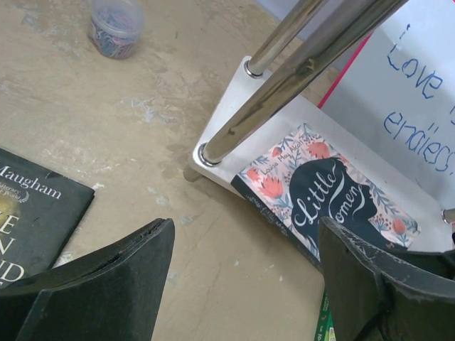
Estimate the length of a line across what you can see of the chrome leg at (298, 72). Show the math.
True size ≈ 2.3 cm
Endpoints: (286, 59), (308, 84)
Size in the image = √((308 - 286)² + (84 - 59)²) = 33 px
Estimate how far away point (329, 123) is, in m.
0.49
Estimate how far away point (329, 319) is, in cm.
41.9
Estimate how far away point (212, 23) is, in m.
0.51
